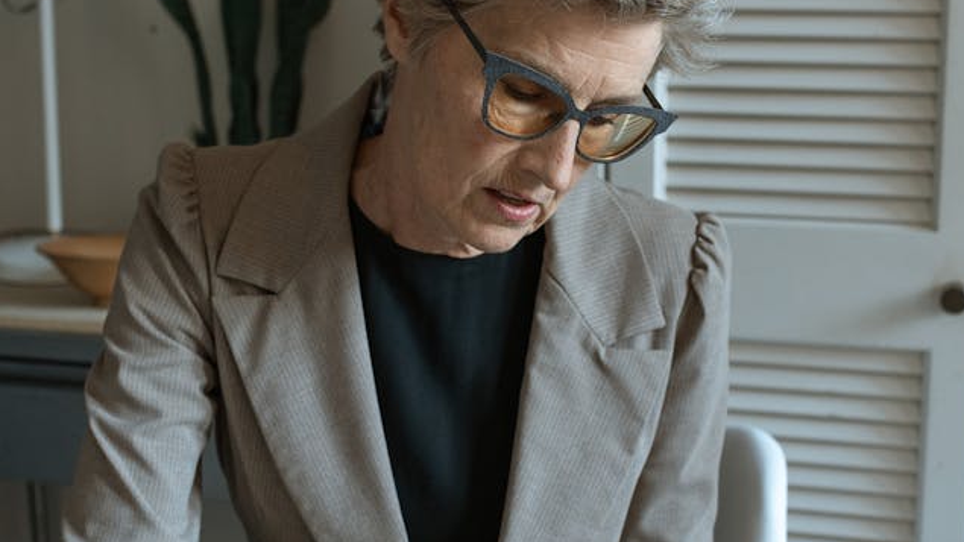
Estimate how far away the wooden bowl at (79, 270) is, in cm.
227.7
